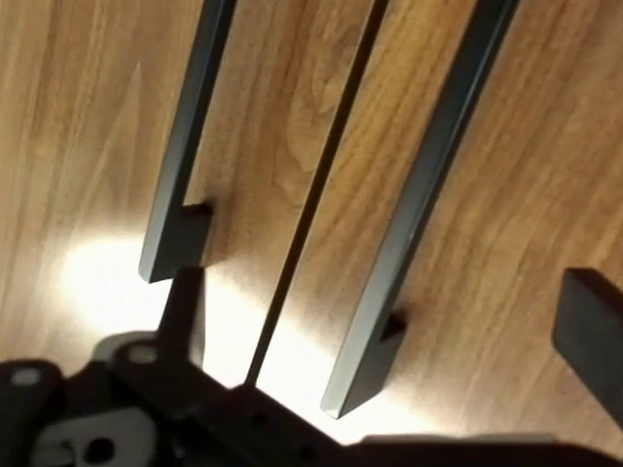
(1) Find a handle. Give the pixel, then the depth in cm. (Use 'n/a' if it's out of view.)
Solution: (434,159), 22 centimetres
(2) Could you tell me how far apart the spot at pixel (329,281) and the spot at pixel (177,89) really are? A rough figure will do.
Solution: Just about 12 centimetres.
